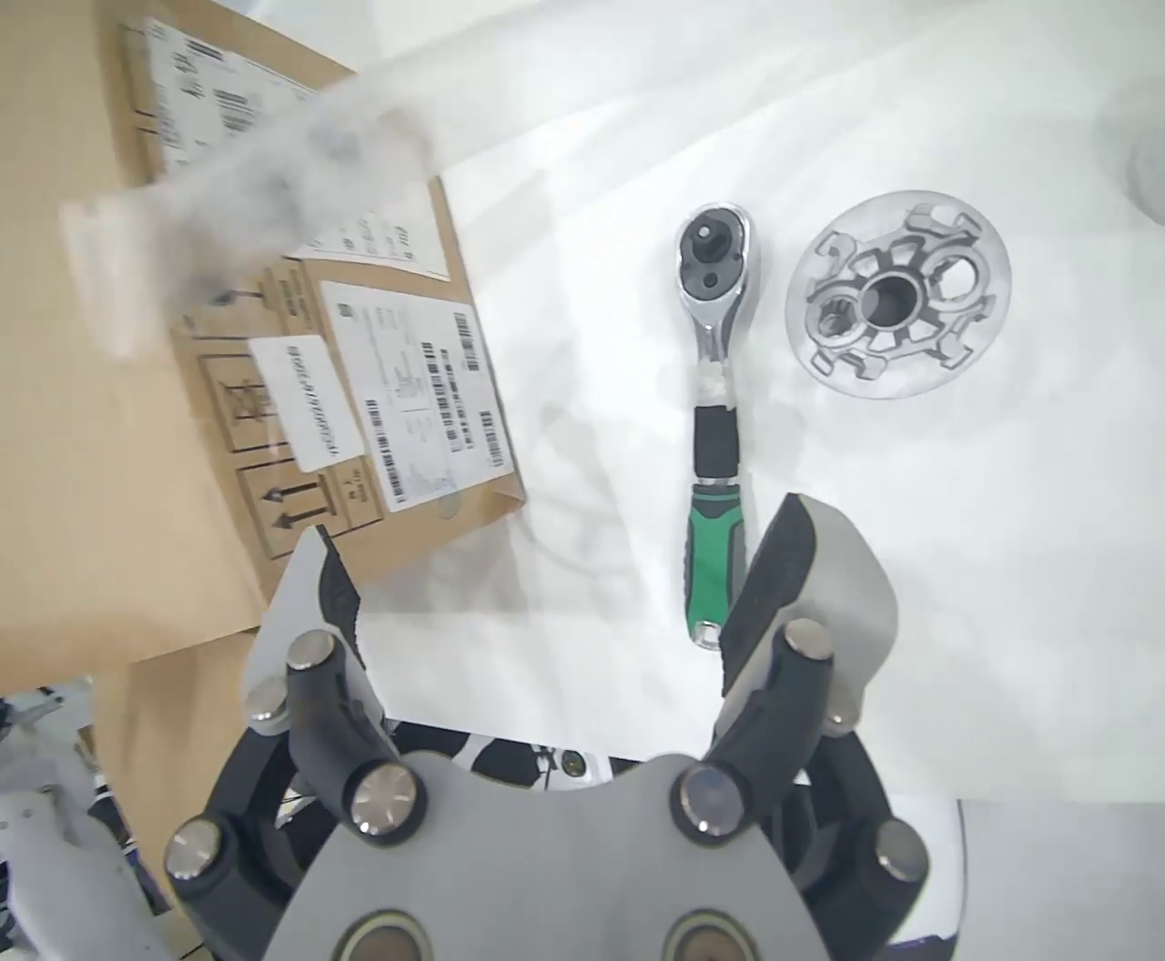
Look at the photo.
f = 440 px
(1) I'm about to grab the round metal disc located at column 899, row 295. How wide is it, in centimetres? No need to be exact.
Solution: For the round metal disc located at column 899, row 295, the width is 6 centimetres.
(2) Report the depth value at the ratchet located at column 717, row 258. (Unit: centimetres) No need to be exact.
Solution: Seen from the camera, the ratchet located at column 717, row 258 lies at a depth of 17 centimetres.
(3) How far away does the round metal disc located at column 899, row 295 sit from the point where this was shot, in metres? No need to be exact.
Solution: The distance from the camera to the round metal disc located at column 899, row 295 is 0.12 metres.
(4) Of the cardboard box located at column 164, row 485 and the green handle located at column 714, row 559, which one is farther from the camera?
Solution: Checking the green handle located at column 714, row 559 against the cardboard box located at column 164, row 485, the farther from the camera turns out to be the green handle.
